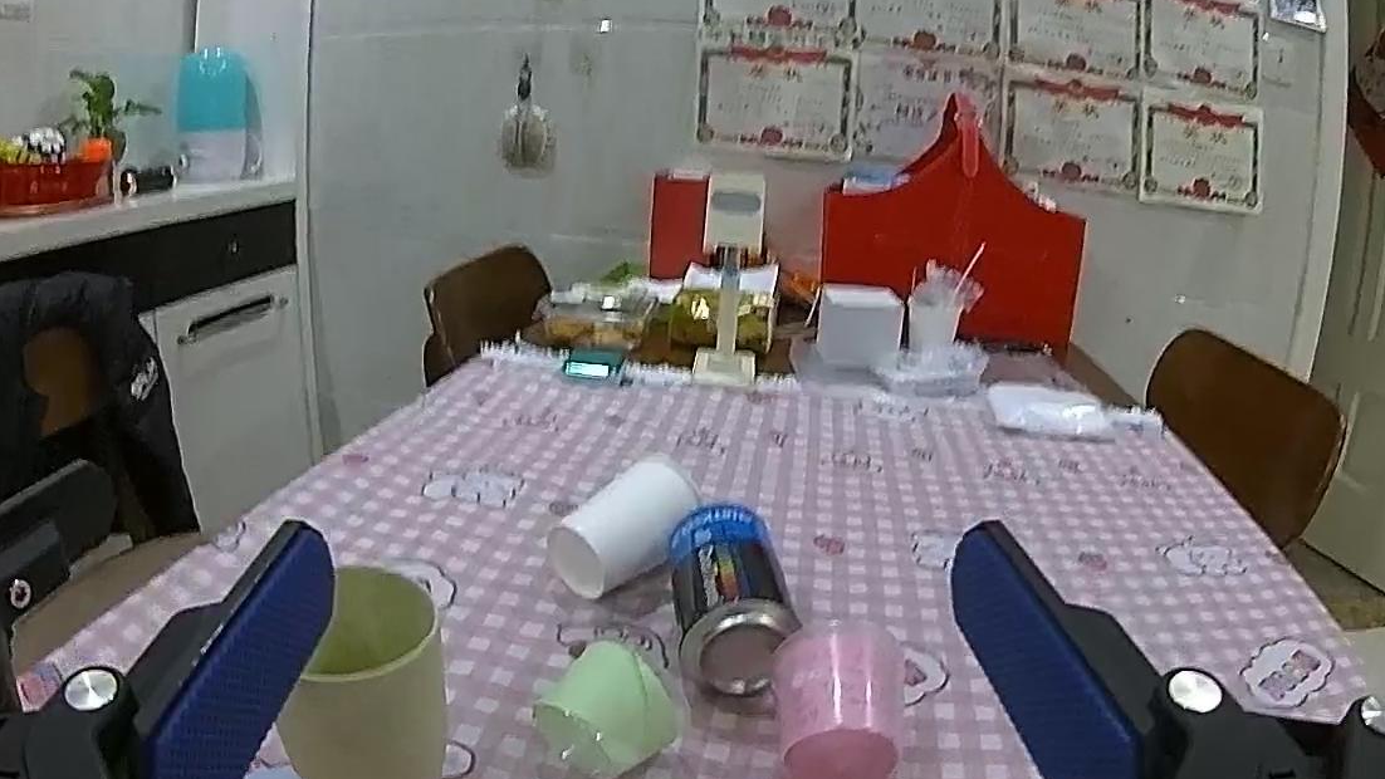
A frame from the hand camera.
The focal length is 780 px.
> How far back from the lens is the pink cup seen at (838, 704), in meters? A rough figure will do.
Approx. 0.31 meters.
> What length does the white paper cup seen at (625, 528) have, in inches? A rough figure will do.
Approx. 4 inches.
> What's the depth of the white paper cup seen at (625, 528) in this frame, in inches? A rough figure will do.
Approx. 18 inches.
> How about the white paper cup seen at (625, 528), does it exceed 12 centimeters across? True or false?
False.
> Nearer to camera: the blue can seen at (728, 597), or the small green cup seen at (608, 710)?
The small green cup.
